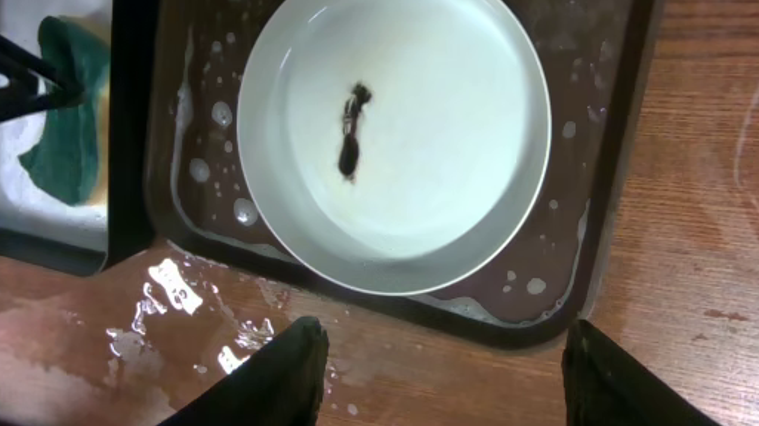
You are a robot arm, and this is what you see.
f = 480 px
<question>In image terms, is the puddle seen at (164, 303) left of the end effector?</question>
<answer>Yes.</answer>
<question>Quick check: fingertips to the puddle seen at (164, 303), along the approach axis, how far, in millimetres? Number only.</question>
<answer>202</answer>
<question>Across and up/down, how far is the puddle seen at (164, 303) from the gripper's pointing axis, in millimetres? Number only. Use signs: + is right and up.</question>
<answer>(-203, -164)</answer>
